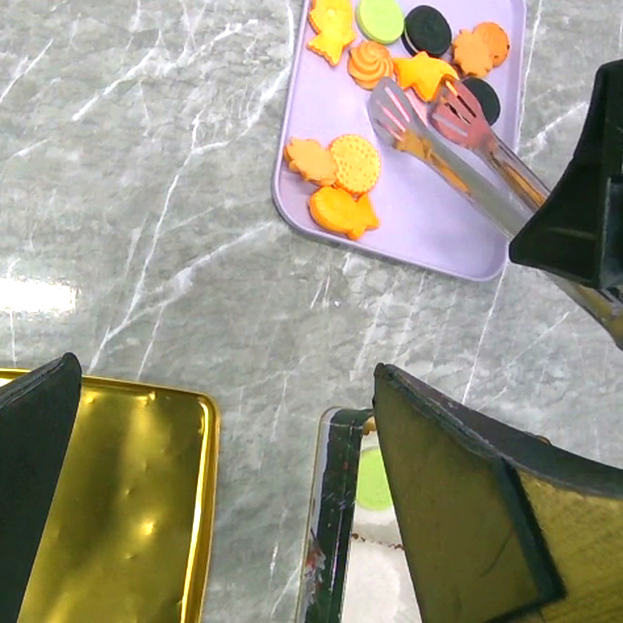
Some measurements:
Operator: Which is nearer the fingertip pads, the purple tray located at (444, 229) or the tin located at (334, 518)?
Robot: the tin
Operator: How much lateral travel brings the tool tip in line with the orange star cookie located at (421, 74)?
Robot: 0.150 m right
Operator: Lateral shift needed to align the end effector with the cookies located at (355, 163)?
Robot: 0.089 m right
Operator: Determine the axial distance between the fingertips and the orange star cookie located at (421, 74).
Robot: about 0.348 m
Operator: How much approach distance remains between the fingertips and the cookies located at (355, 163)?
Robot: about 0.264 m
